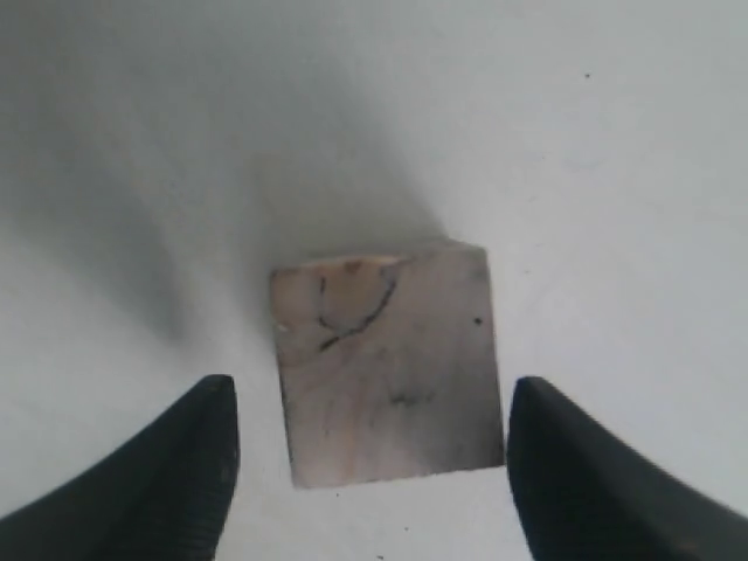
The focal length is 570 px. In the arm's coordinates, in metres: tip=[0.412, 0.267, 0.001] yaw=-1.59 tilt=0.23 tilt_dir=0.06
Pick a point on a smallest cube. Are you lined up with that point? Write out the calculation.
Smallest cube: pixel (388, 374)
Spot straight below the gripper: (369, 410)
Gap right in the picture ≈ 0.003 m
Gap up in the picture ≈ 0.013 m
Picture right, in the arm's axes = (cos(yaw), sin(yaw)) = (cos(-1.59), sin(-1.59)) = (-0.019, -1.000)
Picture up, in the arm's axes = (-sin(yaw), cos(yaw)) = (1.000, -0.019)
Move = gap right × picture right + gap up × picture up = 0.003 × (-0.019, -1.000) + 0.013 × (1.000, -0.019) = (0.013, -0.003) m
Goal = tip + move = (0.412, 0.267) + (0.013, -0.003) = (0.425, 0.264) m
Length of the move = √(0.013² + (-0.003)²) = 0.013 m
Lined up (within 0.02 m)? 0.013 < 0.02, so yes
